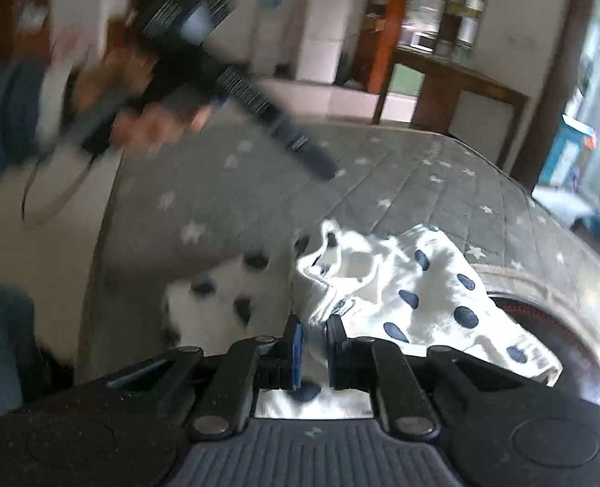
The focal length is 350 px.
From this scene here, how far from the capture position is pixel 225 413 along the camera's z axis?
0.061 m

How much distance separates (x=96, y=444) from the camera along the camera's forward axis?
46mm

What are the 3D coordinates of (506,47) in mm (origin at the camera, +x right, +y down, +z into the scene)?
(1553, -1497, 1994)

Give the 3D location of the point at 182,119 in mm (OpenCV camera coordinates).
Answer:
(-92, -96, 248)

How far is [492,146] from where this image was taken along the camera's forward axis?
90.54 inches

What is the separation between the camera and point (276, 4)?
3639 mm

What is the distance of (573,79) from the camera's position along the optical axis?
5.428ft

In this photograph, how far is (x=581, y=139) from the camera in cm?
240.9

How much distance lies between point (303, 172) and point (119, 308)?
31.4 centimetres

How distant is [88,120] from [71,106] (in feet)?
0.096

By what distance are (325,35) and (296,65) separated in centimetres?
52.6

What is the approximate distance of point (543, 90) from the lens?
1780 mm

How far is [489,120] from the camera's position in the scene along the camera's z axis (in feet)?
7.417

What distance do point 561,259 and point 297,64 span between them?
4.075 meters

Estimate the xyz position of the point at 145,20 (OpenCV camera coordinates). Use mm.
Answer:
(-107, -152, 186)

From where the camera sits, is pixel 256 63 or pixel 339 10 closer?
pixel 339 10

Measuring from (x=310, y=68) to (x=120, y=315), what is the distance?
424.5 cm

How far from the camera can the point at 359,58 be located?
13.958ft

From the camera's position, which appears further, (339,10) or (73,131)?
(339,10)

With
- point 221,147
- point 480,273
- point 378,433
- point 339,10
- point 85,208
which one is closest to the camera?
point 378,433

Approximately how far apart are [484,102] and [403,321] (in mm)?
2686

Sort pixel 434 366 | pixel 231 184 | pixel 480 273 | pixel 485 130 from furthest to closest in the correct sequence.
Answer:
pixel 485 130
pixel 231 184
pixel 480 273
pixel 434 366

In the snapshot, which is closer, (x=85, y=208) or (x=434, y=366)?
(x=434, y=366)
